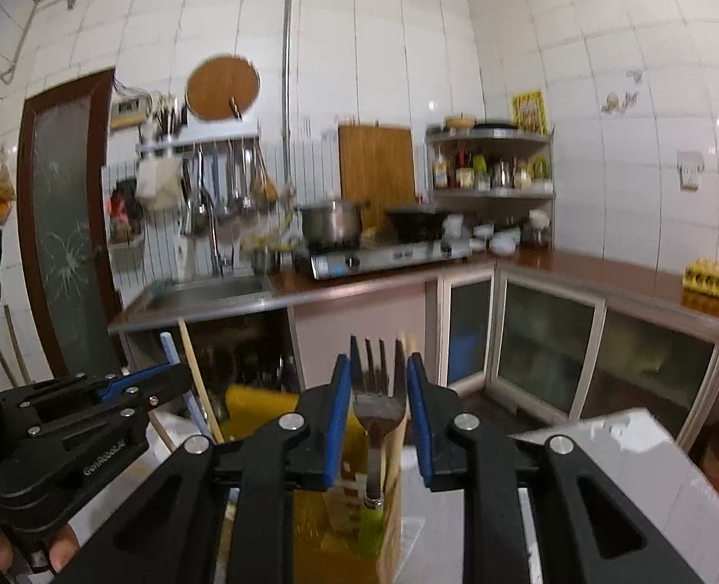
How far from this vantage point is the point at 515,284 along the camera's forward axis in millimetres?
1258

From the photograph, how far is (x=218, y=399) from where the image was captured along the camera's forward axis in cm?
118.2

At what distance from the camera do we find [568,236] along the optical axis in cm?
146.8

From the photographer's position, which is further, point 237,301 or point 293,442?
point 237,301

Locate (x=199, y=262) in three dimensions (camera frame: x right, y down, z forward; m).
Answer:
(-0.763, -0.132, 1.362)

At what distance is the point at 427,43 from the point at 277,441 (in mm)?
2227

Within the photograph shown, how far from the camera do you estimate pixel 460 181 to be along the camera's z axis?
5.326 ft

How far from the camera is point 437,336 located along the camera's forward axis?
129.2cm

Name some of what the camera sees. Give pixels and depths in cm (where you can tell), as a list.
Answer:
- green handle (370,523)
- fork (379,404): 11.4 cm

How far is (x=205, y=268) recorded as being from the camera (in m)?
1.380

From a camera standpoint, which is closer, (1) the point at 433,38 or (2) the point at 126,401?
(2) the point at 126,401

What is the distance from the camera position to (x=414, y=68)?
153.9 centimetres

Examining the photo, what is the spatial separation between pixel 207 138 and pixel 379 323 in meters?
1.098

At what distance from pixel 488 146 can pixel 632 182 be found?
86.8 centimetres

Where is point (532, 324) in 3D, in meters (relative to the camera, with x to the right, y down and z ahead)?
(0.745, 0.146, 1.222)

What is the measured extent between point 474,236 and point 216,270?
1.449 m

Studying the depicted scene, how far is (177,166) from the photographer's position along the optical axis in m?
1.105

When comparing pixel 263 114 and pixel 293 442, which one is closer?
pixel 293 442
